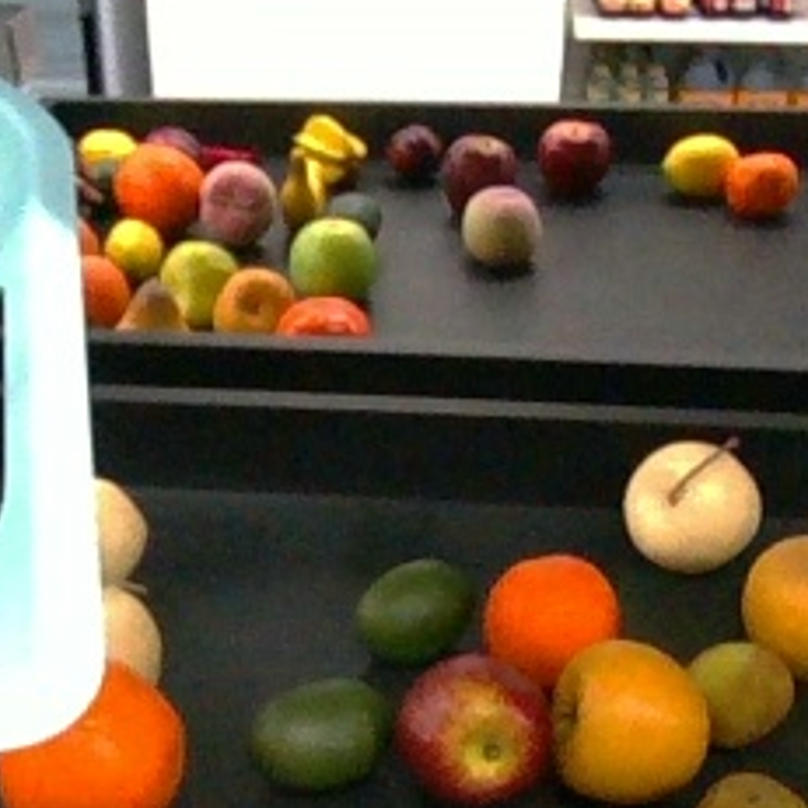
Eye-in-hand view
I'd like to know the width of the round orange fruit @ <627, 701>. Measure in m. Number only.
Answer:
0.08
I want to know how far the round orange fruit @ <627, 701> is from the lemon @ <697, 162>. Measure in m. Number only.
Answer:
1.15
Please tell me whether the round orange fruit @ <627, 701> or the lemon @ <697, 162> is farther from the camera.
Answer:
lemon
